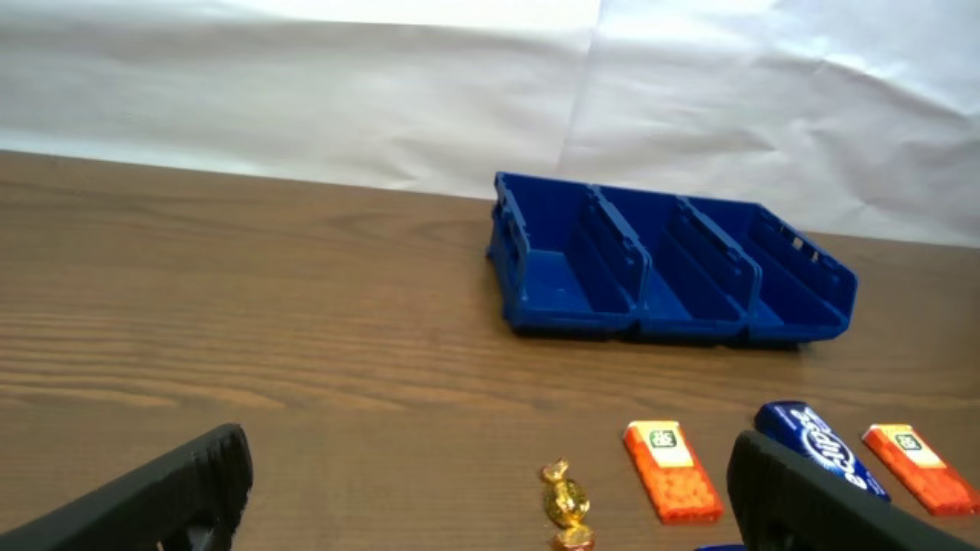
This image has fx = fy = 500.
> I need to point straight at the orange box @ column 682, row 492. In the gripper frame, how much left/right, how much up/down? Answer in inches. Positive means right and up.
(4.3, -6.6)
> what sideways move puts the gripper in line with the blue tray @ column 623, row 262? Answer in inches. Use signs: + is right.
3.9
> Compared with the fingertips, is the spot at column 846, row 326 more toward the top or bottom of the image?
top
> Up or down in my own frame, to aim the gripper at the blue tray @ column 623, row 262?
down
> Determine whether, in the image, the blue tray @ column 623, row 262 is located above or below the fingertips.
above
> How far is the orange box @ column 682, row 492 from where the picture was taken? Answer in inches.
11.4
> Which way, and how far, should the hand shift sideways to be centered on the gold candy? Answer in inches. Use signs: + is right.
1.6
